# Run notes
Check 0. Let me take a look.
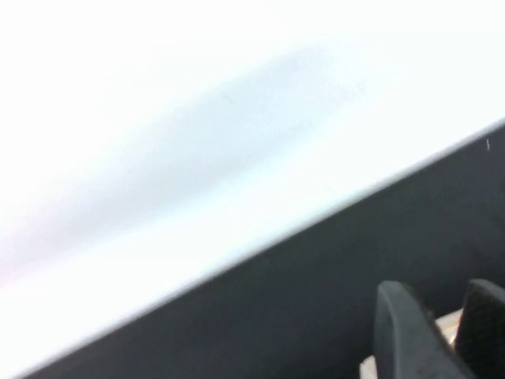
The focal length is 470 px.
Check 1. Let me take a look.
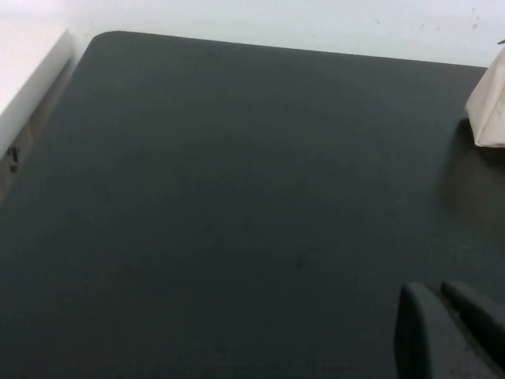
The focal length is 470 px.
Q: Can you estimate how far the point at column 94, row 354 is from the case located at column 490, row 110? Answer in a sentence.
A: The actual distance between the case located at column 490, row 110 and the point at column 94, row 354 is close to 37.6cm.
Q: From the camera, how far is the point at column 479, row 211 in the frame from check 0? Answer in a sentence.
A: The depth of the point at column 479, row 211 in the frame from check 0 is 45.5cm.
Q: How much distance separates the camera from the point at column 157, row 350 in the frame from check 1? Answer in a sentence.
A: The point at column 157, row 350 in the frame from check 1 appears at a camera distance of 25.4cm.
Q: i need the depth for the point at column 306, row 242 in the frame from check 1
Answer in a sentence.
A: The point at column 306, row 242 in the frame from check 1 has a depth from the camera of 32.2cm.
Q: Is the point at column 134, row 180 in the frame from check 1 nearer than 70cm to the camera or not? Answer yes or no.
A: Yes
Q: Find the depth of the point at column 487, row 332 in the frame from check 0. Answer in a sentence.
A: The depth at the point at column 487, row 332 in the frame from check 0 is 9.9cm.
